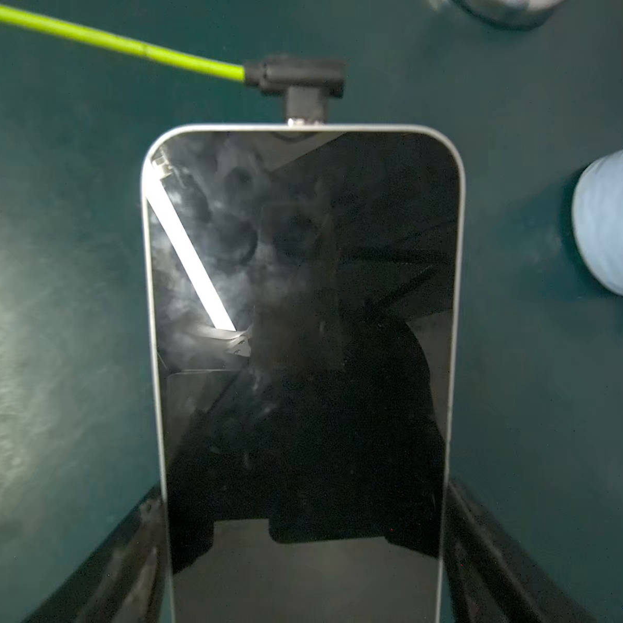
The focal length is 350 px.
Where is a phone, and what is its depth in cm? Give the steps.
Position in the image: (304, 224)
Endpoints: (155, 374), (451, 372)
Size in pixels = √((451 − 155)² + (374 − 372)²) = 296 px
Physical size ≈ 7.1 cm
Distance = focal length × physical size / size in pixels = 350 × 7.1 / 296 = 8.4 cm
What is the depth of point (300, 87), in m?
0.085
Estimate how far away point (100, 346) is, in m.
0.170
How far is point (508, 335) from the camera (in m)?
0.244
